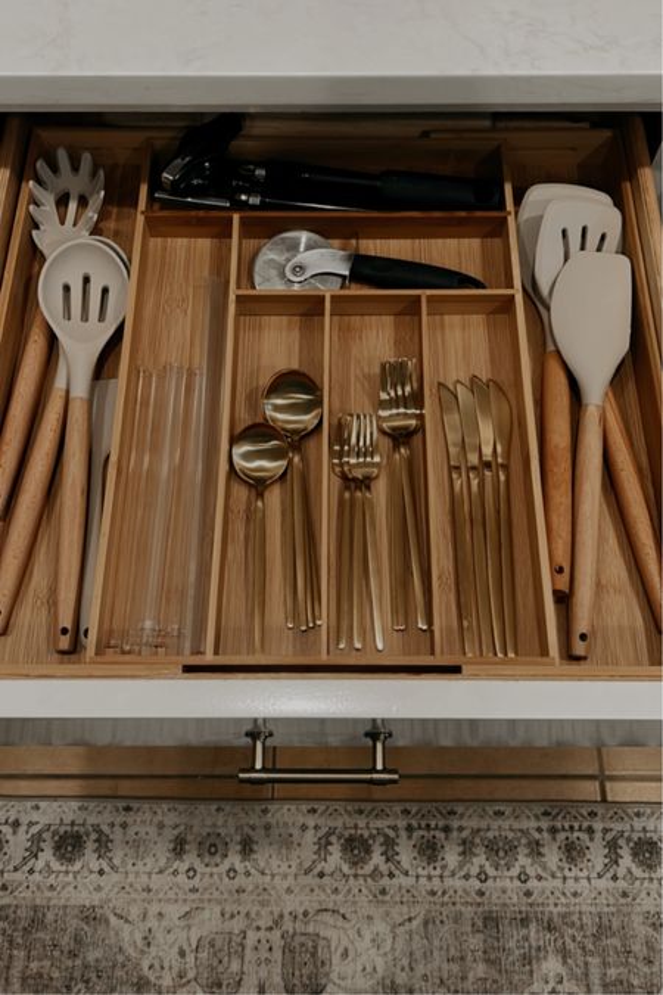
Distance of the white silicone spatula located at (553, 383) from the lens in mm? Answer in JSON. Answer: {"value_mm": 835}
What is the distance between the camera and the gold butter knife located at (489, 512) in mm? Answer in JSON. Answer: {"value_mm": 817}
the gold knife located at (476, 510) further than 2000 mm from cam
Answer in JSON. Answer: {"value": false}
does the gold spoon located at (295, 423) sit further than 1000 mm away from the lens
Answer in JSON. Answer: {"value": false}
Of the spot at pixel (380, 627) and the spot at pixel (87, 798), which is a longer way from the camera? Answer in JSON. Answer: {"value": "spot at pixel (87, 798)"}
What is the depth value of the white slotted spoon located at (83, 339) in mm? Answer in JSON. Answer: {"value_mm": 847}
checking depth order, the spot at pixel (659, 812) or the spot at pixel (41, 652) nearer the camera? Answer in JSON. Answer: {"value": "spot at pixel (41, 652)"}
